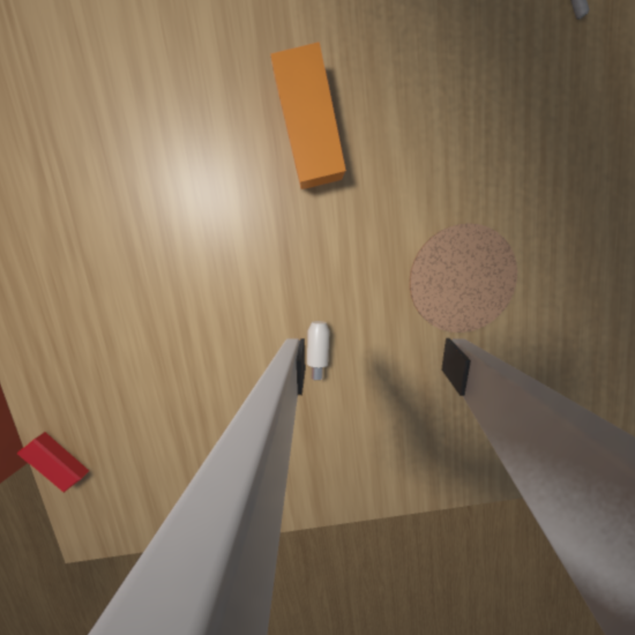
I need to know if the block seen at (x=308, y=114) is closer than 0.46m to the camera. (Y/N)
Y

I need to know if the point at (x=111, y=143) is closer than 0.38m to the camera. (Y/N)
Y

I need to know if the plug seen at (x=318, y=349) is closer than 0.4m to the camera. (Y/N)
Y

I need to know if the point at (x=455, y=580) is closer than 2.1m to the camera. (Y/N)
Y

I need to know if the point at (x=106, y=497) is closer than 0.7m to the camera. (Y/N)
Y

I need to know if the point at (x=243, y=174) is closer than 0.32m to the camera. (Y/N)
Y

